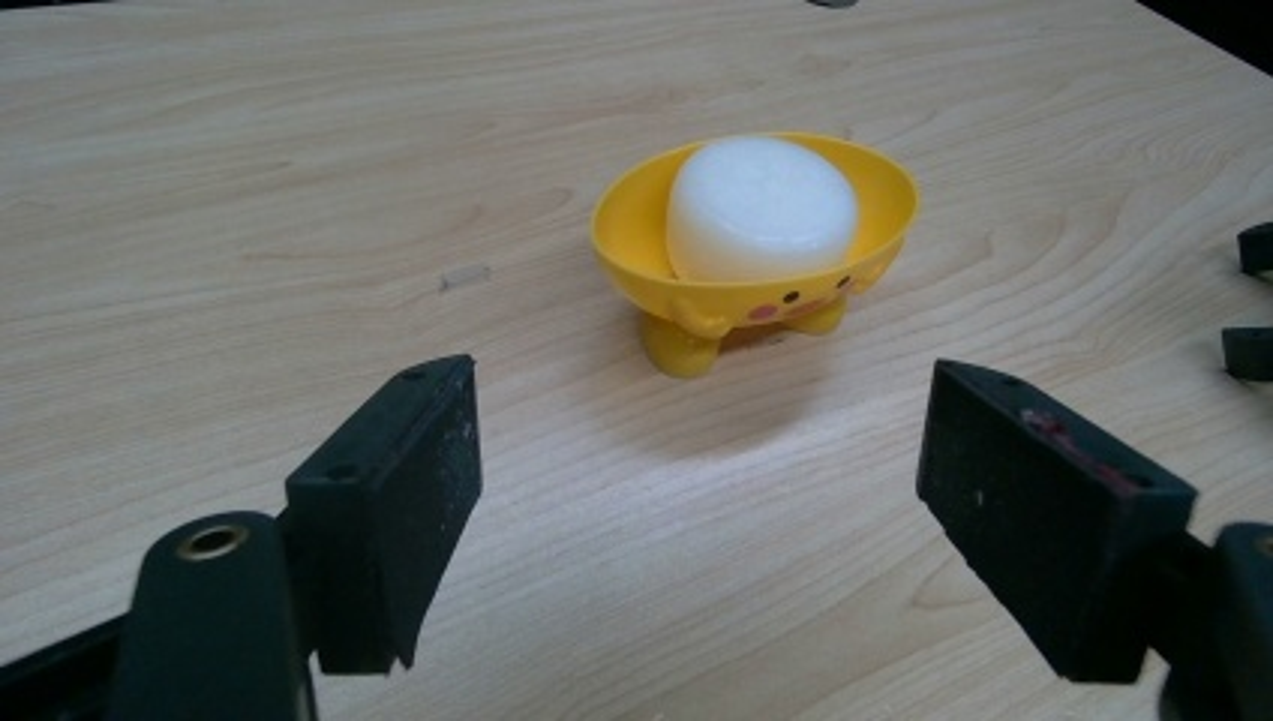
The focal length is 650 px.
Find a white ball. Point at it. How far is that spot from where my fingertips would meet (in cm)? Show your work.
Where the fingertips would meet: at (695, 398), depth ~ 11.2 cm
White ball: at (761, 208), depth ~ 21.3 cm
Ahead = object depth - fingertip depth = 21.3 - 11.2 = 10.1 cm
Right of the fingertips ~ 3.1 cm
Down from the fingertips ~ -5.6 cm
Total distance = sqrt(ahead**2 + right**2 + down**2) = sqrt(10.1**2 + 3.1**2 + (-5.6)**2) = 12.0 cm
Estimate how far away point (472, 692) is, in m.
0.177
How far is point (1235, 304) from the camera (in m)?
0.302
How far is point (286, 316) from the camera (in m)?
0.248
